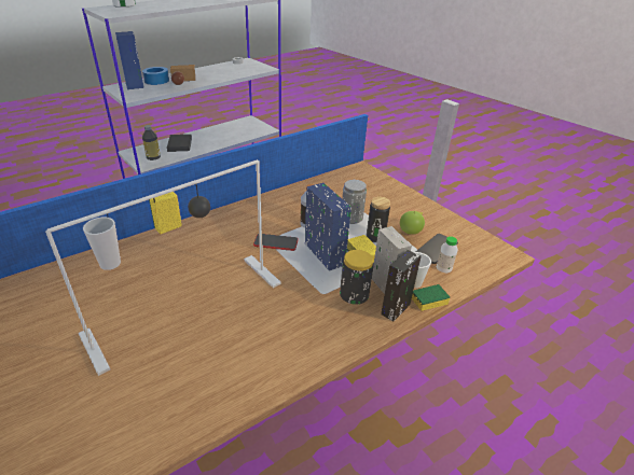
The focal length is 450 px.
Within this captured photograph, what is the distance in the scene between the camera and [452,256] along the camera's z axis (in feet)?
4.556

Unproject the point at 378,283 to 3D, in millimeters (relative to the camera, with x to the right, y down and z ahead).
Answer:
(182, 137, 1348)

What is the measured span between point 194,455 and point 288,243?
73.7cm

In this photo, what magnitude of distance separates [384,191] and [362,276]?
2.218 ft

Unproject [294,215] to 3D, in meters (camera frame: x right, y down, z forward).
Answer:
(-0.083, -0.080, 1.648)

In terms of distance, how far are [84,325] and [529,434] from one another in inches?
62.72

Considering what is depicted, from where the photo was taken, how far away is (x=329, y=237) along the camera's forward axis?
1339mm

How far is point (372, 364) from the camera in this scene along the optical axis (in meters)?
1.939

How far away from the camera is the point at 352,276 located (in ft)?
4.027

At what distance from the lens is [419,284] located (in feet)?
4.448

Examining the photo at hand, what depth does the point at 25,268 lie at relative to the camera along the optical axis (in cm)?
134.5

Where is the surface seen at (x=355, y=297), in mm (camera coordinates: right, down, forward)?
(106, 169, 1270)

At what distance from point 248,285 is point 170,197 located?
409 mm

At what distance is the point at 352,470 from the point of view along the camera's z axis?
1.572m

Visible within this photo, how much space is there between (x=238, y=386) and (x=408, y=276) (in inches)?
19.95

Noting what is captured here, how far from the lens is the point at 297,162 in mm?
1813

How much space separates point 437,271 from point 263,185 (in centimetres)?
74.6

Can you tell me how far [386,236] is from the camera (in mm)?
1249
